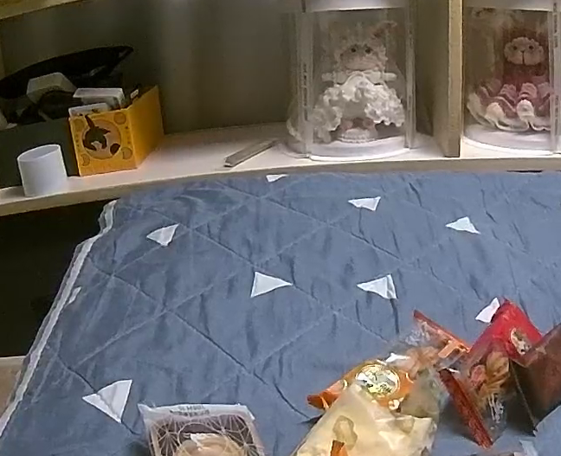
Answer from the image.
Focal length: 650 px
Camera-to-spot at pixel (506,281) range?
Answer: 56.1 centimetres
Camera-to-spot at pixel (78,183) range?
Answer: 86.3 centimetres
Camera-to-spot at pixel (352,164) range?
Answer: 80.6 centimetres
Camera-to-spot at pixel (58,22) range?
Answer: 103.0 centimetres
